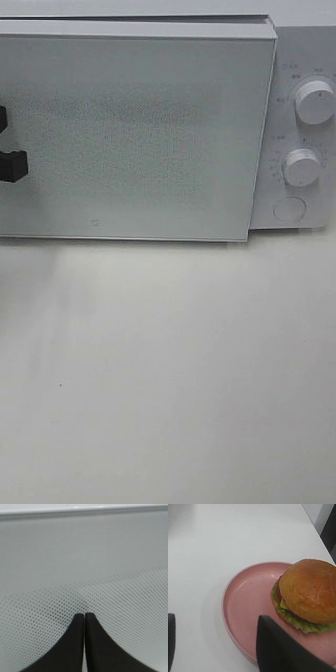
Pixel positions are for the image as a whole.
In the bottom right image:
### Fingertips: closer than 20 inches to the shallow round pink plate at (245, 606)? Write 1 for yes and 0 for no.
1

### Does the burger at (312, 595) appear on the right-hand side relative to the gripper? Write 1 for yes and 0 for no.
1

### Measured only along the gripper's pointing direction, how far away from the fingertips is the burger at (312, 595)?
Roughly 0.194 meters.

